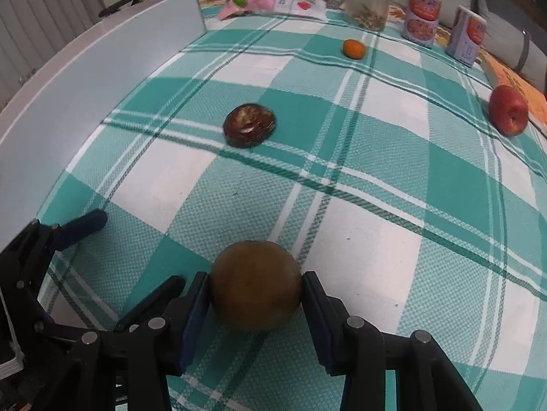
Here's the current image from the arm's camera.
If the arm swaps the places of the dark round fruit @ (249, 123) and the older small orange fruit @ (354, 49), which way does the dark round fruit @ (249, 123) travel in the image, right or left? Answer: Right.
After the older small orange fruit @ (354, 49) and the dark round fruit @ (249, 123) trade places, the dark round fruit @ (249, 123) ends up on which side of where it started in the image, right or left? Answer: Right.
Is less or more of the teal checked cloth @ (422, 217) found on the photo's right half than on its left half? Answer: More.
Ranking the objects by how close they appear to the image's bottom edge, closest first, does the dark round fruit @ (249, 123) rank above the older small orange fruit @ (354, 49)? Answer: Yes.
